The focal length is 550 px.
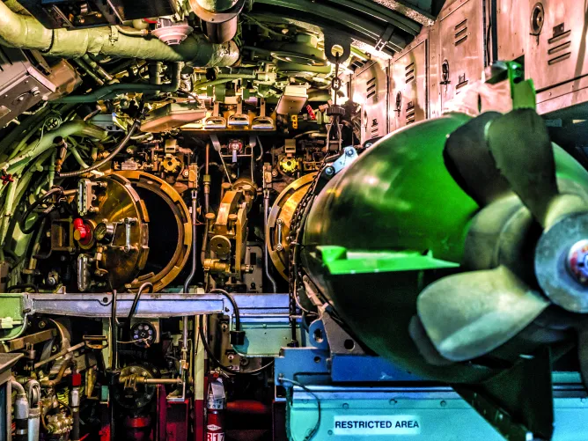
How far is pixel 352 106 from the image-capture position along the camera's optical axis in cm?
659

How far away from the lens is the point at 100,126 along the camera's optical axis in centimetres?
674

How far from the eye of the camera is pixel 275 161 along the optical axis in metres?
7.75

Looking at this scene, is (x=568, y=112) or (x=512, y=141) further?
(x=568, y=112)

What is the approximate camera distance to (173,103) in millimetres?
6959

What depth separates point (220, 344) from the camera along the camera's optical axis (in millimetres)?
7000

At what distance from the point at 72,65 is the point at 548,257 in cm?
497

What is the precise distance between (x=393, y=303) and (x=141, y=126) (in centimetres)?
602

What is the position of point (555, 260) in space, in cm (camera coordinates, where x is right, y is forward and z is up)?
(56, 118, -9)

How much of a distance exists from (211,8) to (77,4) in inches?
37.0

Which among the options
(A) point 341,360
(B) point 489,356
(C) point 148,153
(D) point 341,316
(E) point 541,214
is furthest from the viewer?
(C) point 148,153

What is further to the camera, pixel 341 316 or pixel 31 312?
pixel 31 312

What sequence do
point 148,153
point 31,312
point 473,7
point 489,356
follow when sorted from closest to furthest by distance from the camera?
point 489,356 → point 473,7 → point 31,312 → point 148,153

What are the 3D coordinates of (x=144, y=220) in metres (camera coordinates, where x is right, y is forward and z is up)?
(-1.88, 6.88, 0.00)

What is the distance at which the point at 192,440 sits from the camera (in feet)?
21.4

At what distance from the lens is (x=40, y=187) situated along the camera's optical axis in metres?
6.70

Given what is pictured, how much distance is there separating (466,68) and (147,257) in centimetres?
488

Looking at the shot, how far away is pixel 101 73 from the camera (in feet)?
18.0

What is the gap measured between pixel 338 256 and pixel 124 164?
654cm

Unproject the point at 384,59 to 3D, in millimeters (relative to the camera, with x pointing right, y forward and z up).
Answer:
(860, 5259, 1536)

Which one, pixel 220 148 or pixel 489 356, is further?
pixel 220 148

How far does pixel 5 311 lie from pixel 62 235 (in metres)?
1.87

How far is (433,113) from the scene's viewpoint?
4.11 m
